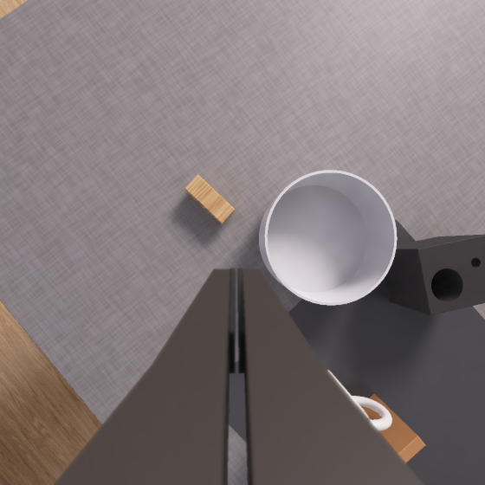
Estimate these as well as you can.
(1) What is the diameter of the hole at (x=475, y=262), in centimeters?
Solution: 1.0
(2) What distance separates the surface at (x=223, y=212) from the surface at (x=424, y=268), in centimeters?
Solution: 22.3
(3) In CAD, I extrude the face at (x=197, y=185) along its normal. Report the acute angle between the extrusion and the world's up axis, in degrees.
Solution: 0
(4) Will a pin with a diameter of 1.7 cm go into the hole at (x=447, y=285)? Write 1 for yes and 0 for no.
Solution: 1
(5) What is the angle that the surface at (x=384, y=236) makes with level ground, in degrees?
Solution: 89
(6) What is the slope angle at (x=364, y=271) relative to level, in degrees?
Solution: 88
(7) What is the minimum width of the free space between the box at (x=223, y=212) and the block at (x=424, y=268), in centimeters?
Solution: 19.2
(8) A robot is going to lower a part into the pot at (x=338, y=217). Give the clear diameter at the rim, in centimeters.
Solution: 13.8
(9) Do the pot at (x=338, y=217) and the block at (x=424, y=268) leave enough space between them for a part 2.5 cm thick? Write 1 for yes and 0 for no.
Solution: 0
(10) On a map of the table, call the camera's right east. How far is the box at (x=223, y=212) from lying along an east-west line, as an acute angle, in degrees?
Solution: 43
